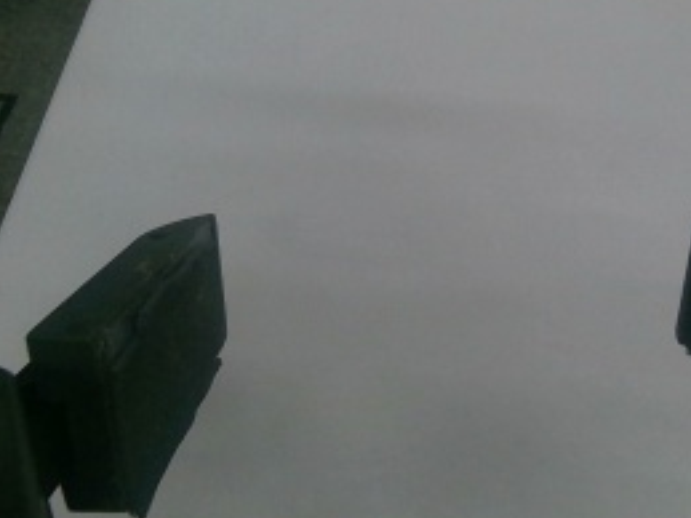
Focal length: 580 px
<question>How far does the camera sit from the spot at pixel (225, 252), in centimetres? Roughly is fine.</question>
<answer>15 centimetres</answer>
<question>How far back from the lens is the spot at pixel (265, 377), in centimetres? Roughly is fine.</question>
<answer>13 centimetres</answer>
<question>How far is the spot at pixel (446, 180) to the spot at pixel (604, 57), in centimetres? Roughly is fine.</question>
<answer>7 centimetres</answer>
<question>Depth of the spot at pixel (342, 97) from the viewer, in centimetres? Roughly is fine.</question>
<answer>17 centimetres</answer>
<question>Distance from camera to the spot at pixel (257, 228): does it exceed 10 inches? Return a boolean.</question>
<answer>false</answer>
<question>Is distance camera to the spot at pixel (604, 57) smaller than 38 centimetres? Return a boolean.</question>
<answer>true</answer>
